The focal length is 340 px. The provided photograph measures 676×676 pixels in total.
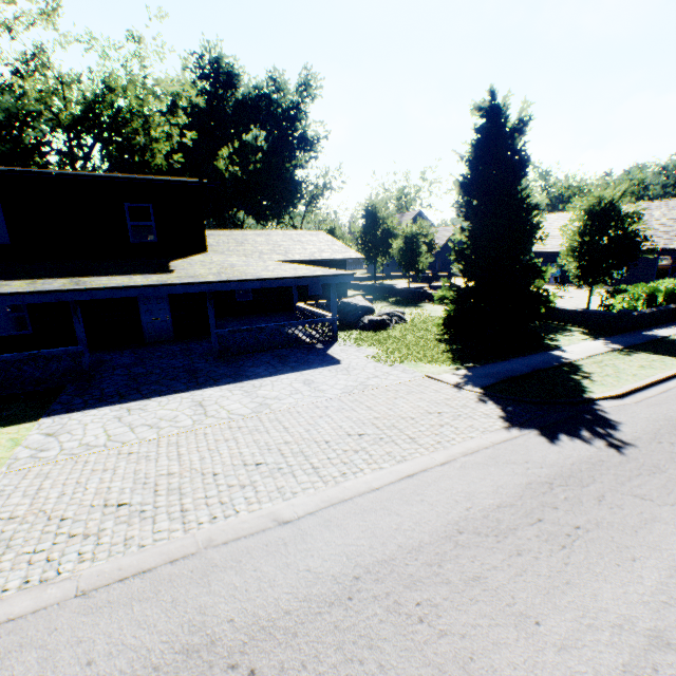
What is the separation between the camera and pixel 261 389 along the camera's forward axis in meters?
9.77

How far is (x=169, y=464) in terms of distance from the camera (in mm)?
6211

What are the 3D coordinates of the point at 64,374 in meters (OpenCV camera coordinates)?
(-9.35, 1.25, 11.57)

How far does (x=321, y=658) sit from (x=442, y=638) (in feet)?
3.89

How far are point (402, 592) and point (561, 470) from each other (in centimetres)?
371

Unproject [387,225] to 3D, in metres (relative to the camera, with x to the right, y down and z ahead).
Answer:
(4.75, -10.89, 32.72)

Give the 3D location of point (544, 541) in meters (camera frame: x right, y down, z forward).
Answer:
(2.68, 2.63, 4.38)

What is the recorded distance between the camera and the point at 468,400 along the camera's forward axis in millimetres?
8477

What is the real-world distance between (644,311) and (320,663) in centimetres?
1928

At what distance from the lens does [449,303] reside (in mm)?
14719

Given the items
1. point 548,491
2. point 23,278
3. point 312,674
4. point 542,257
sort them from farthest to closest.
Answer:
point 542,257 → point 23,278 → point 548,491 → point 312,674

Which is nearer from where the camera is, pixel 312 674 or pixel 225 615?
pixel 312 674

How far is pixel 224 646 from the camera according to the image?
329cm

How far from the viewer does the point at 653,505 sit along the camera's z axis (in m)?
4.94

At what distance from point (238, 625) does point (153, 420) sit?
226 inches

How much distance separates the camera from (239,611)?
3.62 meters

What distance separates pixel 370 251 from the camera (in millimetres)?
33531

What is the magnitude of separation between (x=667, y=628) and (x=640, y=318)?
1634cm

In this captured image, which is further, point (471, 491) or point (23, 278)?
point (23, 278)

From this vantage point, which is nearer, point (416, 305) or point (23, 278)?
point (23, 278)

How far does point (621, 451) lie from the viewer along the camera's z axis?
626 cm

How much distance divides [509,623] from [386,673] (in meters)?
1.37

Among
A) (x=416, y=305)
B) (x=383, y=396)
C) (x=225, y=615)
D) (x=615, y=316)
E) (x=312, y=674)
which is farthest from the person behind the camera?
(x=416, y=305)
